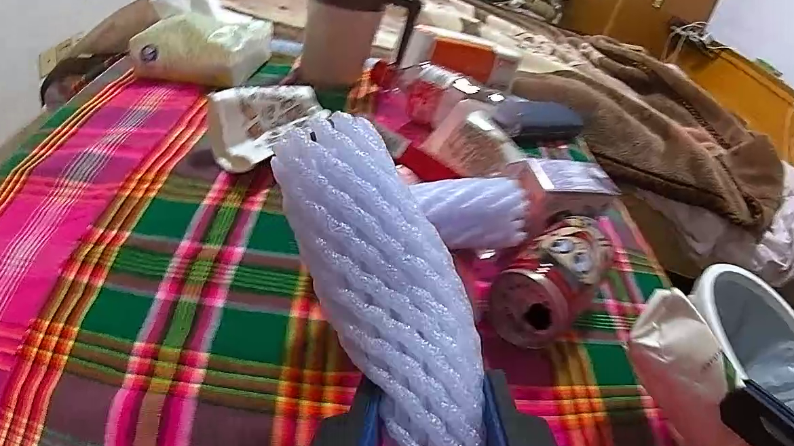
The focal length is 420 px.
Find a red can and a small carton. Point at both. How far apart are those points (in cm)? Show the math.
Red can: pixel (541, 293), depth ≈ 20.3 cm
Small carton: pixel (570, 189), depth ≈ 27.0 cm
Gap in the image plane ≈ 7.8 cm
Depth gap = 27.0 - 20.3 = 6.7 cm
Distance = √(gap in the image plane² + depth gap²) = √(7.8² + 6.7²) = 10.3 cm
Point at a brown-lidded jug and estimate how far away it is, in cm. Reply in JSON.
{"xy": [345, 23], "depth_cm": 34.4}
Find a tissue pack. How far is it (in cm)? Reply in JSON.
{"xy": [203, 42], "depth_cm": 30.3}
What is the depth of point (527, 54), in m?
0.882
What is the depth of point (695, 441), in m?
0.166
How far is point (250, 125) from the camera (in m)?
0.269
